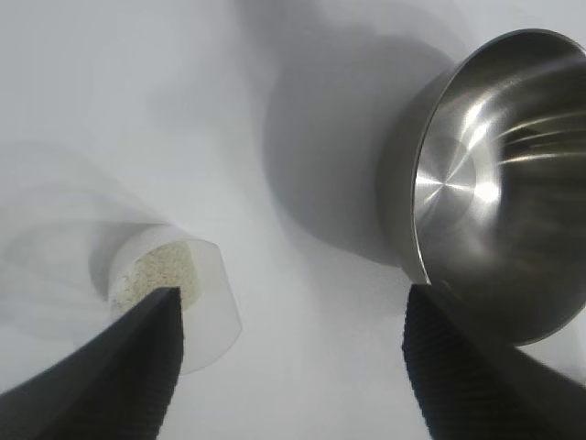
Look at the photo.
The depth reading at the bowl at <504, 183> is 15.5 inches.
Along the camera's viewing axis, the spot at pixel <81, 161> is 11.4 inches out.
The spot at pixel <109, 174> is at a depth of 11.7 inches.
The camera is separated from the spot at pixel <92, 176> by 11.5 inches.
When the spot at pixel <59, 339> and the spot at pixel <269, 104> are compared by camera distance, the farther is the spot at pixel <269, 104>.
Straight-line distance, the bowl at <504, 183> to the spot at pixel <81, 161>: 12.6 inches.
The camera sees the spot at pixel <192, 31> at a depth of 12.3 inches.
